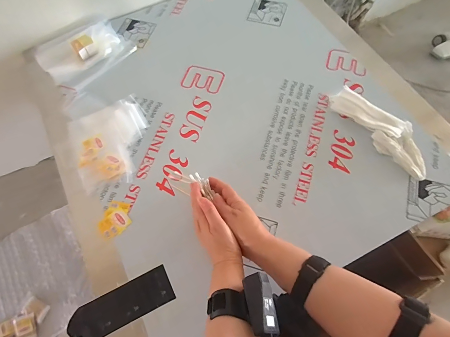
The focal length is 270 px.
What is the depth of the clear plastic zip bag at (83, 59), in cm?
66.2
